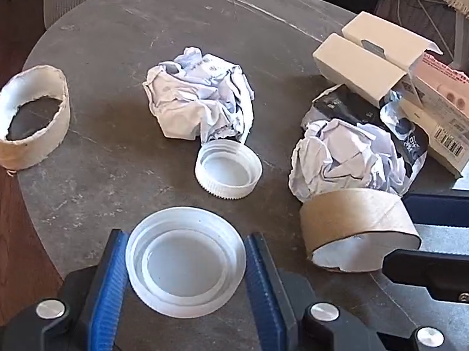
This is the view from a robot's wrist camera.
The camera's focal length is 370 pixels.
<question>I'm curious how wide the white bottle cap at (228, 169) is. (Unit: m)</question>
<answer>0.031 m</answer>
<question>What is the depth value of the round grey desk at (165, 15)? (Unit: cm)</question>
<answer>29.9 cm</answer>
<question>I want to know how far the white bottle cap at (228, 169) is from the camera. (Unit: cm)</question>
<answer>17.7 cm</answer>
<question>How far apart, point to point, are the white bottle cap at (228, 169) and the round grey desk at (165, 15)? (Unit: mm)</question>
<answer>178 mm</answer>
